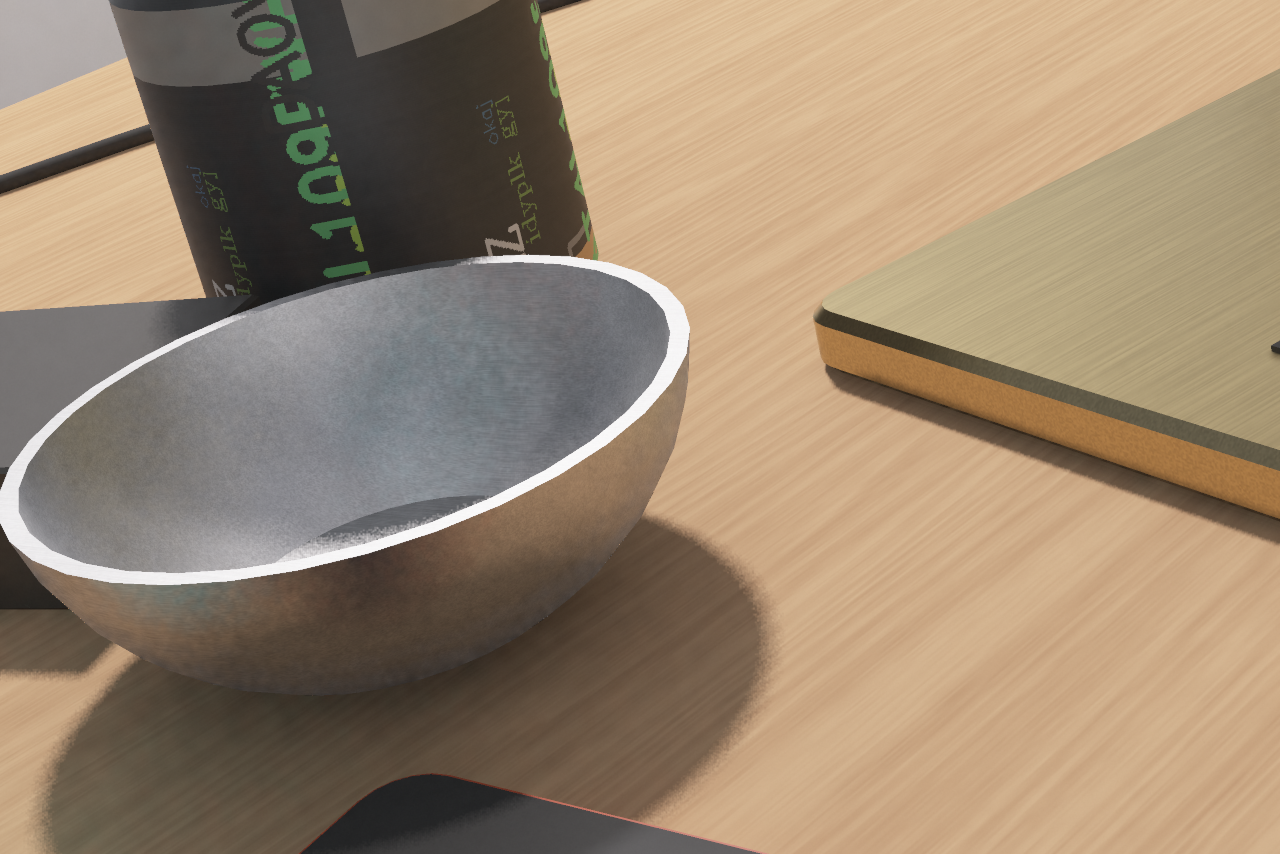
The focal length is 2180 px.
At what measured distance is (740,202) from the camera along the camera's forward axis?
18.89 inches

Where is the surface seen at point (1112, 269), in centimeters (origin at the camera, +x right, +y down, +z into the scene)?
(8.1, -2.7, 37.3)

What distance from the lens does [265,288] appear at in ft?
1.368

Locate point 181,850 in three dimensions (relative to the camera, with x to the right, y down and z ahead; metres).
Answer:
(-0.063, 0.058, 0.297)

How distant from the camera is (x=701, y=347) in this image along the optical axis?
413mm

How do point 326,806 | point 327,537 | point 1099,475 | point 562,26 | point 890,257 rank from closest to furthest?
1. point 326,806
2. point 1099,475
3. point 327,537
4. point 890,257
5. point 562,26

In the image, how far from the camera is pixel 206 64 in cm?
39.7

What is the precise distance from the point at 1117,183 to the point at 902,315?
2.41 inches

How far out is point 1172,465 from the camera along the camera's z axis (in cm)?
32.2

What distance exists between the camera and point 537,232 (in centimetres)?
42.4

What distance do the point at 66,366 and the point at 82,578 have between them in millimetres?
111

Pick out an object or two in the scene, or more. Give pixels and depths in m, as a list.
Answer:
- bowl (356, 464): 0.374 m

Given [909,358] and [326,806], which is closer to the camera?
[326,806]

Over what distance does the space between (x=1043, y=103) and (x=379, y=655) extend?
0.843 ft

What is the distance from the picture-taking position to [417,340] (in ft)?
1.237

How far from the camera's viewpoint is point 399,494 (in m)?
0.371

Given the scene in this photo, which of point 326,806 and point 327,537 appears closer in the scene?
point 326,806
